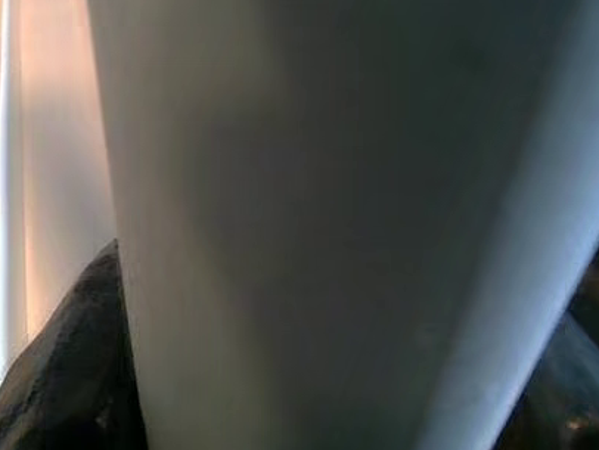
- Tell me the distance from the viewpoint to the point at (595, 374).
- 6.4 cm
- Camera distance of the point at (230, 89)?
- 4.7 cm
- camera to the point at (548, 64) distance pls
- 4.6 cm
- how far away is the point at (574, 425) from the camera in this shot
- 6.2 cm
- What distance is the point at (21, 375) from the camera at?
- 6.0 cm
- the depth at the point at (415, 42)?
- 4.4 cm
